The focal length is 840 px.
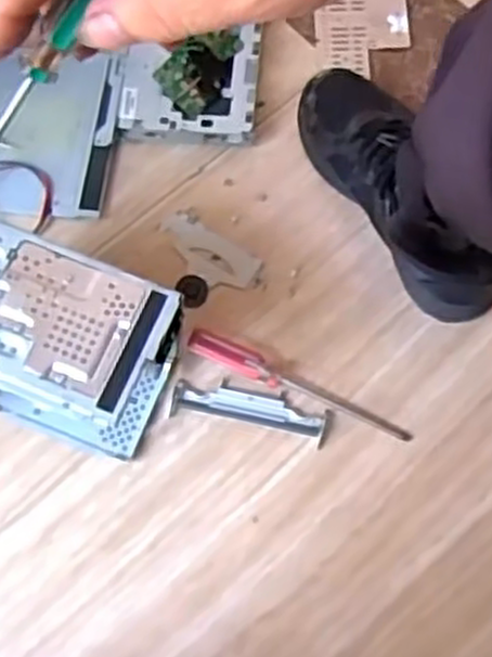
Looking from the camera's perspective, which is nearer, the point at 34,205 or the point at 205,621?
the point at 205,621

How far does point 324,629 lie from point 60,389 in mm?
301

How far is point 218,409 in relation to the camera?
724 mm

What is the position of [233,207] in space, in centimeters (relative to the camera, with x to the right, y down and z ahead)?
(-1.2, -11.4, 77.8)

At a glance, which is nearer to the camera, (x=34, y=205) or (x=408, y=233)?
(x=408, y=233)

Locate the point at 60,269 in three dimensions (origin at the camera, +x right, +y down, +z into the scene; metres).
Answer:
(-0.125, -0.041, 0.568)

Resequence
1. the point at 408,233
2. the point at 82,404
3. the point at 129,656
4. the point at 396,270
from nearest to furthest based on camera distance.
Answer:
1. the point at 82,404
2. the point at 408,233
3. the point at 129,656
4. the point at 396,270

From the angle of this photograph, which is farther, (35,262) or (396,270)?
(396,270)

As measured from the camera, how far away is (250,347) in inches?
29.11

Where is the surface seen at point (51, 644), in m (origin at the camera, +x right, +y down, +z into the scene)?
(-0.150, 0.242, 0.690)

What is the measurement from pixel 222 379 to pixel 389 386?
144mm

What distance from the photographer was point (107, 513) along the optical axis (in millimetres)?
717

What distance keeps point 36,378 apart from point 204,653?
276mm

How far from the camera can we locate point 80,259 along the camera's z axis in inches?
22.53

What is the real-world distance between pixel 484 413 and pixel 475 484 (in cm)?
6.0

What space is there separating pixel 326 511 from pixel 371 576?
60 millimetres

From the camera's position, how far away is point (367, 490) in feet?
2.319

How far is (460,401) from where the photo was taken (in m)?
0.723

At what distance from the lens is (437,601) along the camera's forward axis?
2.242 ft

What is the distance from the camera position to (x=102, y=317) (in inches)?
22.12

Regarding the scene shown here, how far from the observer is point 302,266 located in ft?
2.493

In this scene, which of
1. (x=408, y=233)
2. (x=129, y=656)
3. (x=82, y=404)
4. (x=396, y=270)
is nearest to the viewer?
(x=82, y=404)

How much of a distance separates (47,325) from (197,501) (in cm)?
22.9
